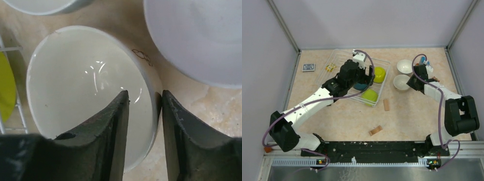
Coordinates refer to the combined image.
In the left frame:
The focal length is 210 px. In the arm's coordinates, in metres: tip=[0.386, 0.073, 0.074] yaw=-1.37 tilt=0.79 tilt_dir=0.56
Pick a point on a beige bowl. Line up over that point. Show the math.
Beige bowl: pixel (86, 79)
Spot straight below the gripper: (167, 79)
Offset right in the image ≈ -0.074 m
Offset up in the image ≈ -0.001 m
Image right, in the arm's axes = (cos(yaw), sin(yaw)) = (cos(-1.37), sin(-1.37)) = (0.199, -0.980)
Image up, in the arm's axes = (-sin(yaw), cos(yaw)) = (0.980, 0.199)
Move = offset right × image right + offset up × image up = -0.074 × (0.199, -0.980) + (-0.001) × (0.980, 0.199) = (-0.016, 0.072) m
New position = tip + move = (0.386, 0.073) + (-0.016, 0.072) = (0.370, 0.145) m
Length of the move = √((-0.016)² + 0.072²) = 0.074 m
Lined up to begin with (within 0.02 m)? 0.074 ≥ 0.02, so no
